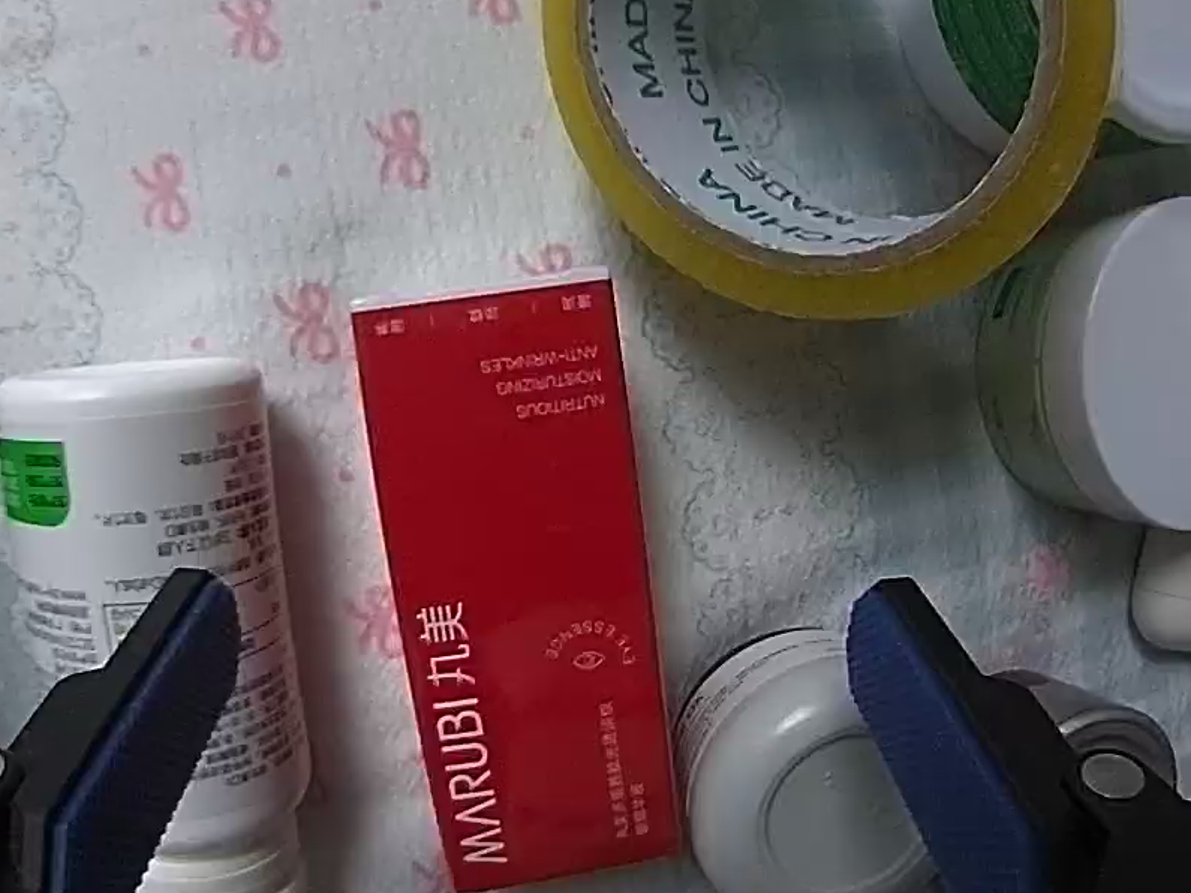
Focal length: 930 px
Picture the camera frozen in place: which way must the small white jar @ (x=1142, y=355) move to reach the horizontal centre of the image?
Left.

Is the cardboard box @ (x=492, y=396) on the right-hand or left-hand side of the small white jar in this picture?
Left.

In this gripper camera view, is the cardboard box @ (x=492, y=396) too wide to fit between fingers that open to 90 millimetres? (Y/N)
N.

